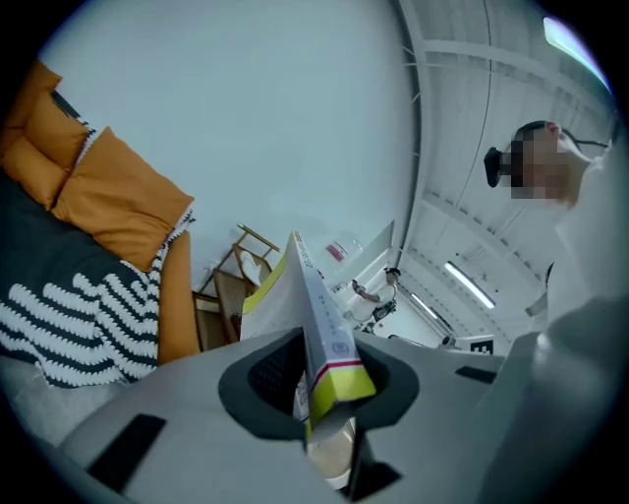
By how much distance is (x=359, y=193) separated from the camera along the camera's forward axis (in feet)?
4.45

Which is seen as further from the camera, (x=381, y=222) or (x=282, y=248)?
(x=381, y=222)

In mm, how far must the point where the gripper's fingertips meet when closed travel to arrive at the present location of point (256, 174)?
865

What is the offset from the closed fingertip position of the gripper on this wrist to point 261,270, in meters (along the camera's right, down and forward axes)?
(-0.335, 0.063, 0.870)

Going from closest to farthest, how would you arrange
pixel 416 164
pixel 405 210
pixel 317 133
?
pixel 317 133
pixel 416 164
pixel 405 210

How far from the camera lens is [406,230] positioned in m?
3.03

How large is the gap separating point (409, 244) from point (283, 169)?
3.87 metres

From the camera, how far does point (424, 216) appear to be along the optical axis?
7.876 ft

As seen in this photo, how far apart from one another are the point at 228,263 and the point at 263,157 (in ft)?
2.39

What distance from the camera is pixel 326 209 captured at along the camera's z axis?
1246 millimetres

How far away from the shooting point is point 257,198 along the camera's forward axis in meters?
0.84

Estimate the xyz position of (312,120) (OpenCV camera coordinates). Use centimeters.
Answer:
(1.2, -78.4, 70.7)

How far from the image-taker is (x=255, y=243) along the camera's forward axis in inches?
40.71

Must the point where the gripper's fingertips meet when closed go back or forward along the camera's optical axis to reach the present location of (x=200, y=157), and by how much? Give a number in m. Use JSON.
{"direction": "forward", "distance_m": 0.422}

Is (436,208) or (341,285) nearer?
(436,208)

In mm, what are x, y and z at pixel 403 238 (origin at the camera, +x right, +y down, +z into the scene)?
(2284, -354, 3282)

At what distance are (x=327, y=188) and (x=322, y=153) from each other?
0.28 m

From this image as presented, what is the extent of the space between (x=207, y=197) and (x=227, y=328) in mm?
666

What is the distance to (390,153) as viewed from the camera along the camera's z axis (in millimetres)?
1242

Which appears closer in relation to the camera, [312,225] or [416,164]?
[312,225]

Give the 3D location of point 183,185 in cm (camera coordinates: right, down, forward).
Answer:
(-61.0, -32.6, 55.0)

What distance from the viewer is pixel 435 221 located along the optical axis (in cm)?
222.7

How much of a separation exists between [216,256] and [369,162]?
1.46 m

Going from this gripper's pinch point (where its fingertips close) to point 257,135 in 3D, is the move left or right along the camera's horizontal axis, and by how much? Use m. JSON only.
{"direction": "left", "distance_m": 0.274}

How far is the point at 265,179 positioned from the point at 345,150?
644 mm

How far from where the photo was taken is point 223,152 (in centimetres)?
58.1

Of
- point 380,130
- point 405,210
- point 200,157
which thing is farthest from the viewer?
point 405,210
